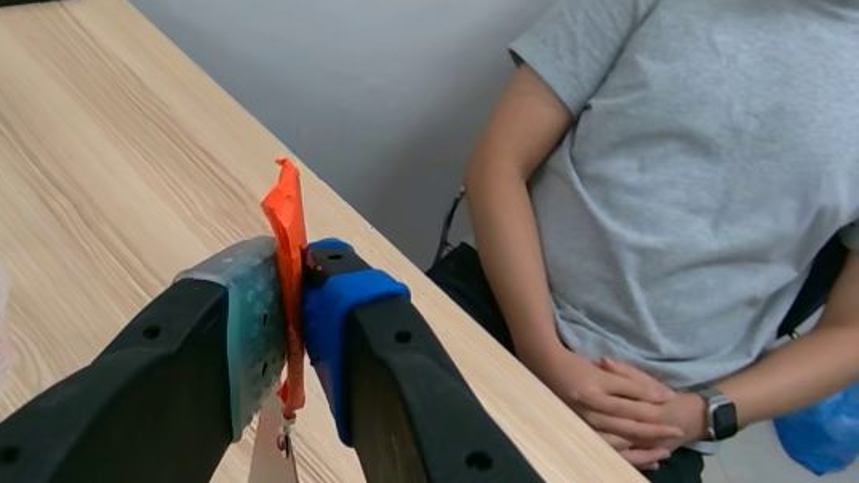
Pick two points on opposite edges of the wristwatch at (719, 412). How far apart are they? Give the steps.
Physical span ≈ 5.6 cm
Edge pixels: (713, 388), (726, 437)
Apparent span = √((726 − 713)² + (437 − 388)²) = 51 px
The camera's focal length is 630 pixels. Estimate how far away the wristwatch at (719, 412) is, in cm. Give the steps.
Depth = focal length × physical span / apparent span = 630 × 5.6 / 51 = 69.2 cm
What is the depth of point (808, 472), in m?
1.63
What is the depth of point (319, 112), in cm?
100.4
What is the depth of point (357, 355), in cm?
9.8
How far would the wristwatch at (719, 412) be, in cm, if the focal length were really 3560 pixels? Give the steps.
Depth = focal length × physical span / apparent span = 3560 × 5.6 / 51 = 390.9 cm
